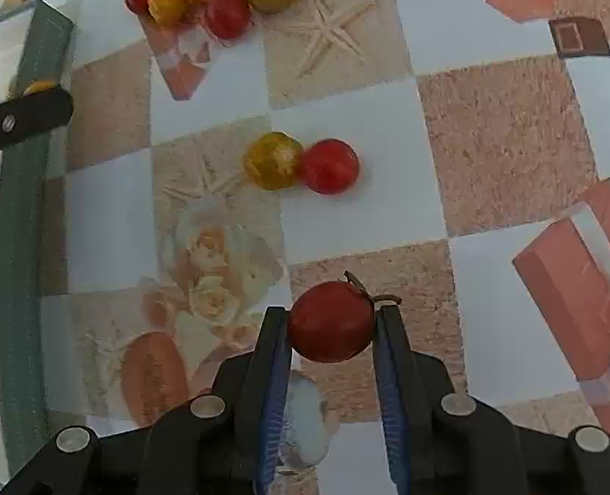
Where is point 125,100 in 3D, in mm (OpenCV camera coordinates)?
(-96, -76, 216)

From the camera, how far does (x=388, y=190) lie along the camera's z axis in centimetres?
16.9

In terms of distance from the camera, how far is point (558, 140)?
0.487ft

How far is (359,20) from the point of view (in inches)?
6.97

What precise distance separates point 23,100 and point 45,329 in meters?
0.134

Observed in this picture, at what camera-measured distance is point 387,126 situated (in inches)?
6.72

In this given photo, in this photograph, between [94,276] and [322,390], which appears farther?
[94,276]

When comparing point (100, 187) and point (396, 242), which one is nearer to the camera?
point (396, 242)

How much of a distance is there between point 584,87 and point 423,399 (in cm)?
14.4

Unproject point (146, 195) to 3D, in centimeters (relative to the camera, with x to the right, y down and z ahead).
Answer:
(-7.6, -2.4, 20.5)

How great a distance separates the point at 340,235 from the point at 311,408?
7.0cm

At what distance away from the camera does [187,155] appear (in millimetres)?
199

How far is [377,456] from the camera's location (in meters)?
0.163

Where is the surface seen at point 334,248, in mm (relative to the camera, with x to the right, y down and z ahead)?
(12, 0, 174)

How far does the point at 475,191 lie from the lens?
0.158 metres

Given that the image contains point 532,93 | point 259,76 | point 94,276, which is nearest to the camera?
point 532,93

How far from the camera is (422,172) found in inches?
6.50

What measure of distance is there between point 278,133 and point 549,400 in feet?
0.482

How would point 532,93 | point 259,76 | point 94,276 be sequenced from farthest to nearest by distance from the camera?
1. point 94,276
2. point 259,76
3. point 532,93

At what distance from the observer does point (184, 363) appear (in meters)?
0.193

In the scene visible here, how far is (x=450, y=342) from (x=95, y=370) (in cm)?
17.3

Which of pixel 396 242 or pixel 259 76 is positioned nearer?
pixel 396 242

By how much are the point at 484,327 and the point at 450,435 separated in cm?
9.3
